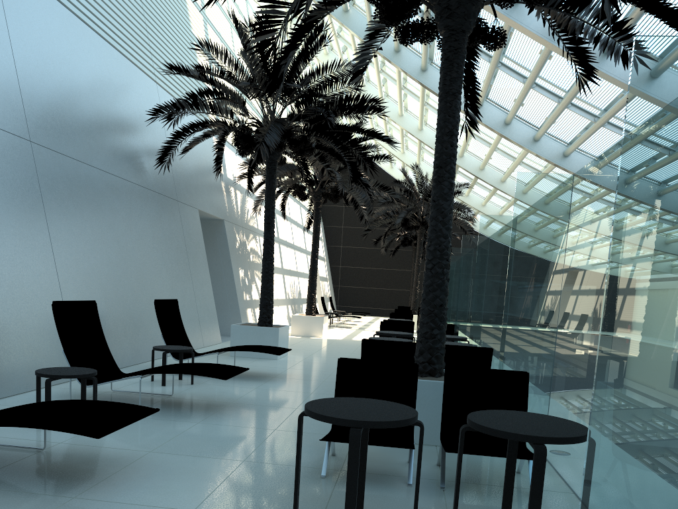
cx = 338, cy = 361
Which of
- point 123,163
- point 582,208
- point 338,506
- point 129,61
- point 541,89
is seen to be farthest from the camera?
point 541,89

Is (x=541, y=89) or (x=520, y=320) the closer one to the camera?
(x=520, y=320)

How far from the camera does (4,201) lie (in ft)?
23.4

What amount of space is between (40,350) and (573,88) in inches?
466

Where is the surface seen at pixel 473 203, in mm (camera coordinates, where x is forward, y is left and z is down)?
(28647, -6686, -7877)

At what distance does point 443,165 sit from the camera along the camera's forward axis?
5.89 m

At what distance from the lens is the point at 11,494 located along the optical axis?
3.81 m

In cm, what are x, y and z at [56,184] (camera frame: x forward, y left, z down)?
(828, 405, -254)

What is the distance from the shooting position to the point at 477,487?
453 cm

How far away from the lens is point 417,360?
6.13 meters

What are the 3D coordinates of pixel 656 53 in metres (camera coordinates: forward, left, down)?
(2.52, -1.39, -1.35)

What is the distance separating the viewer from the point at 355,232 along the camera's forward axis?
36.0 m

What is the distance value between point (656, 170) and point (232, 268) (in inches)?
562

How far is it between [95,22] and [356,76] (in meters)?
5.41

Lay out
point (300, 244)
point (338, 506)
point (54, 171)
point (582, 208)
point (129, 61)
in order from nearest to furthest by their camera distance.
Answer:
point (338, 506), point (582, 208), point (54, 171), point (129, 61), point (300, 244)

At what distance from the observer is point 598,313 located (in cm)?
430

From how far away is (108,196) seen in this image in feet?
31.9

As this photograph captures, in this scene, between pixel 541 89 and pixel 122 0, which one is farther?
pixel 541 89

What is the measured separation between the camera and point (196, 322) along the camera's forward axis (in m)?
12.9

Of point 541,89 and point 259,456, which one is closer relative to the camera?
point 259,456

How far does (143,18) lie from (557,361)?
11.9 meters

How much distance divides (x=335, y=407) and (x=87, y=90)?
8.74 metres

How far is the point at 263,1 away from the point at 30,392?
5133 millimetres
